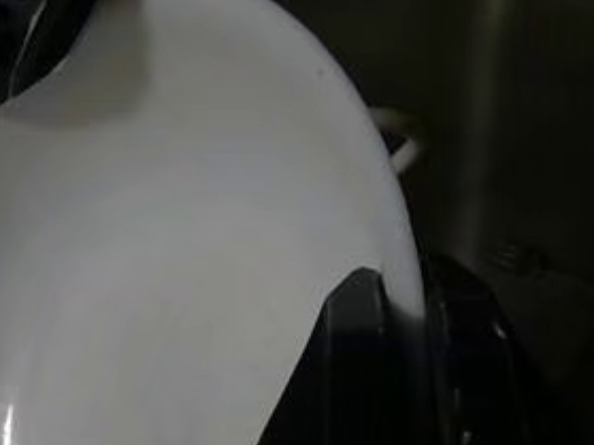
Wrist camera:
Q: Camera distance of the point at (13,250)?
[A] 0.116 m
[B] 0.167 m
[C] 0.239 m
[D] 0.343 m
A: B
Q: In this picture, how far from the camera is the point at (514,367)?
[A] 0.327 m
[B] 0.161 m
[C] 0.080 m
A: C
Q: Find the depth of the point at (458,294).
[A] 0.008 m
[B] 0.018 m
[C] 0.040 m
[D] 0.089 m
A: D
